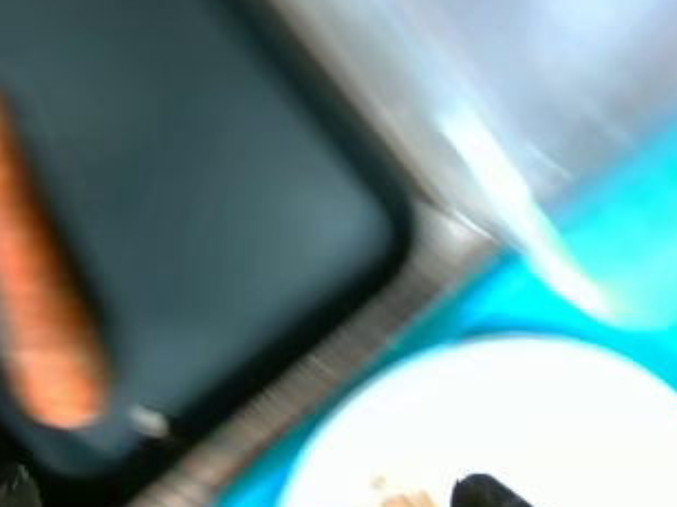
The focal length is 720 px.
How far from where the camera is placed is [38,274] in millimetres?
252

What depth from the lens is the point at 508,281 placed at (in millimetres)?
289

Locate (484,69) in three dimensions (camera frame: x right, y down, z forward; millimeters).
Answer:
(53, -69, 277)

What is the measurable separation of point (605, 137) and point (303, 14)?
4.81 inches

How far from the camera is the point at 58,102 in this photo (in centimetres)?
25.2

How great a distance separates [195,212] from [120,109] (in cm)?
4.7

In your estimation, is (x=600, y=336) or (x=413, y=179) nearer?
(x=413, y=179)

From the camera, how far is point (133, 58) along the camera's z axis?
0.835 feet

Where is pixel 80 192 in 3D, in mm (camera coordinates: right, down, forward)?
(-97, -23, 259)

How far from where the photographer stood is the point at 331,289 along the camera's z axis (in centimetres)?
28.0

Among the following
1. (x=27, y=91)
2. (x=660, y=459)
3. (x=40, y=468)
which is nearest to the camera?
(x=27, y=91)

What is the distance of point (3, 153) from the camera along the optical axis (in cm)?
25.1

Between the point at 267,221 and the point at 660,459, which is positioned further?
the point at 660,459

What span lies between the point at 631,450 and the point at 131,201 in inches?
8.65

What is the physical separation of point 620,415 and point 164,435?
181mm

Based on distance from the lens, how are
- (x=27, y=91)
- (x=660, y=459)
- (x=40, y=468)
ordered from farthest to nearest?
(x=660, y=459)
(x=40, y=468)
(x=27, y=91)

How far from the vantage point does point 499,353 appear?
0.290 meters

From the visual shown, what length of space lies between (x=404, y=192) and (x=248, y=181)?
0.197 feet

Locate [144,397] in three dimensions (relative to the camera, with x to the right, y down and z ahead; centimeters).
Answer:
(-7.7, 5.7, 27.6)

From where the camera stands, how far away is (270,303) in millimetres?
277

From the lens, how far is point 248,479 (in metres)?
0.288

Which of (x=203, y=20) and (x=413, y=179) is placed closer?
(x=203, y=20)

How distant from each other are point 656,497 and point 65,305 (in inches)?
9.64
